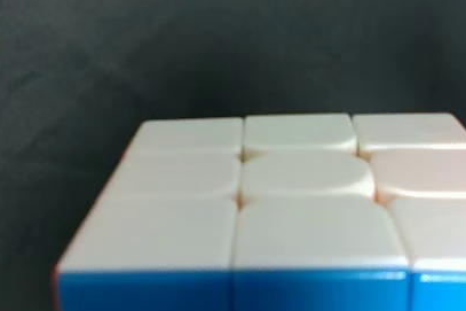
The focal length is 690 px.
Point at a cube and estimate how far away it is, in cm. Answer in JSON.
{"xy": [320, 274], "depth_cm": 7.5}
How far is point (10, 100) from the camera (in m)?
0.312
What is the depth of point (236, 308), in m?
0.077
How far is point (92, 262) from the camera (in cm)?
7.7
